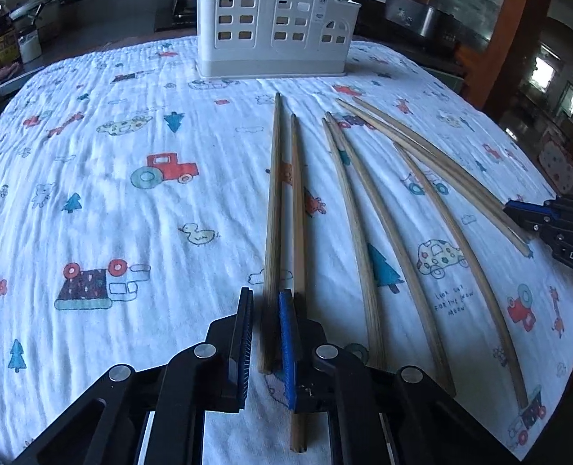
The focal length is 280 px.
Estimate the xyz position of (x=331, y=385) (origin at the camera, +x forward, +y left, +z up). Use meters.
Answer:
(0.064, -0.012, -0.040)

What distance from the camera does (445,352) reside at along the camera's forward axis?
0.123 metres

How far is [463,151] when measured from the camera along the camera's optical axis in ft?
0.853

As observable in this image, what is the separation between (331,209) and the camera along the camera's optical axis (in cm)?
17.2

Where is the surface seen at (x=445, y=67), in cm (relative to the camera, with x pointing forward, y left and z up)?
(77.9, -61.0, 61.2)

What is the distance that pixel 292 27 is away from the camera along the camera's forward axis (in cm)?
24.6

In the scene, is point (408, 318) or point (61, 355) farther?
point (408, 318)

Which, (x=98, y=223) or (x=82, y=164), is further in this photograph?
(x=82, y=164)

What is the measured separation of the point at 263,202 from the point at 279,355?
89 millimetres

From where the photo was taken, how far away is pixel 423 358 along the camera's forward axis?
121mm

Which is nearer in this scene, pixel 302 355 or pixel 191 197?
pixel 302 355

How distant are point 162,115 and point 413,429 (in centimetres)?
26.0

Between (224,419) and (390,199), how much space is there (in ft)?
0.550

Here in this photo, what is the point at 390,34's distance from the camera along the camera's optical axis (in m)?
0.832

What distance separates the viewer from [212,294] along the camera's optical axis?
0.415 ft

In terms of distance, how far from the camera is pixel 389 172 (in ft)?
0.669

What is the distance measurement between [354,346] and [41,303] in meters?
0.164
